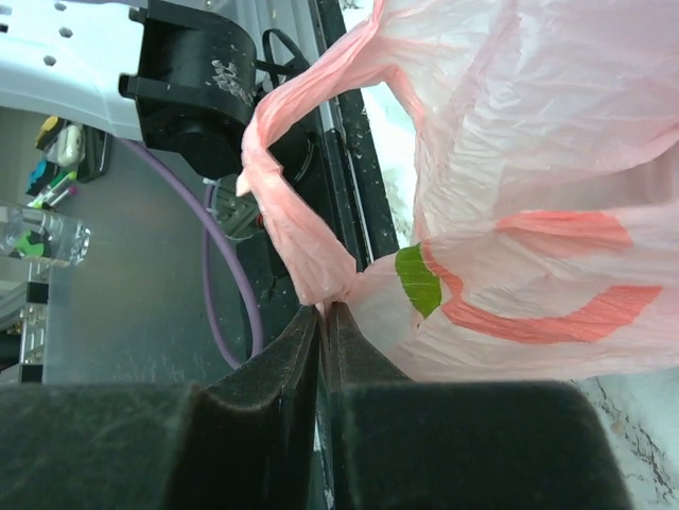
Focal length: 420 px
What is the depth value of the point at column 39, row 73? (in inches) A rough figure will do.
Looks like 8 in.
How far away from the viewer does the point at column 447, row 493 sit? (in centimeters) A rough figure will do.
Approximately 3 cm.
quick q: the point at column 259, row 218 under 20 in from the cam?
Yes
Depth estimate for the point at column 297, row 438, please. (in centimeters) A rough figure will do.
Roughly 9 cm.
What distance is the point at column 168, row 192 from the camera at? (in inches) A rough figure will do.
19 in.
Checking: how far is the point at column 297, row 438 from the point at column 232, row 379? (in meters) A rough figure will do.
About 0.02 m, straight-line.
